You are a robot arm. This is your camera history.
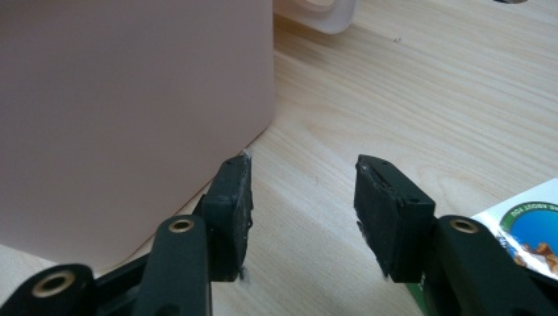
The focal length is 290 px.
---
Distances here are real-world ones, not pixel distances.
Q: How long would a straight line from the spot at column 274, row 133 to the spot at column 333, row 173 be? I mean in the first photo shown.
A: roughly 1.9 inches
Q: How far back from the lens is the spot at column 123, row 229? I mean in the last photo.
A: Its depth is about 5.3 inches.
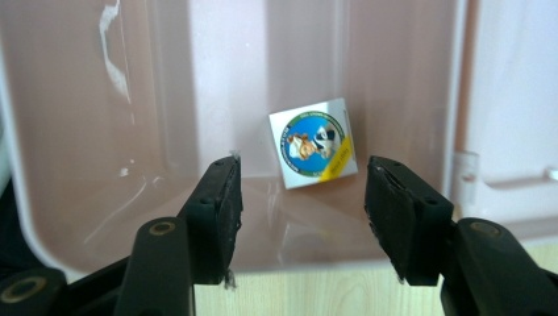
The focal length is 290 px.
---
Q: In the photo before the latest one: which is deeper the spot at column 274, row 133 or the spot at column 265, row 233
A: The spot at column 274, row 133 is further.
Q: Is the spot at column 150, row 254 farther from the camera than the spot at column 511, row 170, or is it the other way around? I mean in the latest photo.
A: I'd go with the spot at column 511, row 170.
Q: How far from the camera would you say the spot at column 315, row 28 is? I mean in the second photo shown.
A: 8.5 inches.
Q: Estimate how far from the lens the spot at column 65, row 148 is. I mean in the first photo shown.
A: About 3.6 inches from the camera.
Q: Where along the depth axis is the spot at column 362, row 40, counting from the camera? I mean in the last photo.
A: Maybe 8.0 inches.
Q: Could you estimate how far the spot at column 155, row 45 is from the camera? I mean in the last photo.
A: The spot at column 155, row 45 sits about 8.3 inches away.
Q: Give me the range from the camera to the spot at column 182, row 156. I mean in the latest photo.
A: 8.9 inches, roughly.
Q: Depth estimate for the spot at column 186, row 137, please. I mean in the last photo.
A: 8.9 inches, roughly.
